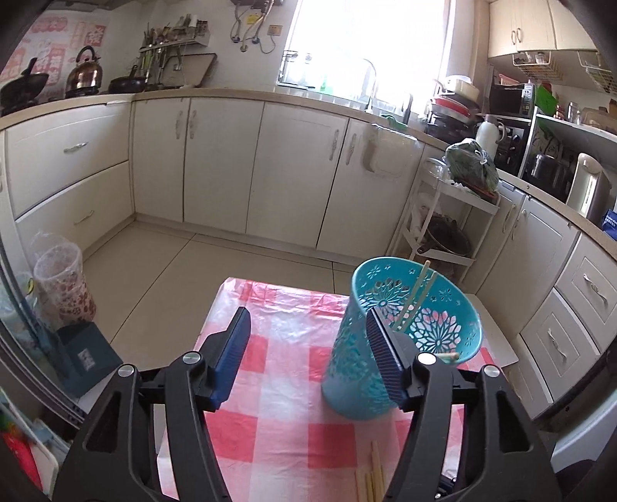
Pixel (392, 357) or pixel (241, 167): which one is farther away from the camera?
pixel (241, 167)
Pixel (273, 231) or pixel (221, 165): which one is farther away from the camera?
pixel (273, 231)
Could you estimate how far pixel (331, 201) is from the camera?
108.4 cm
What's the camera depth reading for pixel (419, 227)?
96.1 cm
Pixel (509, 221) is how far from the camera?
72.6 cm
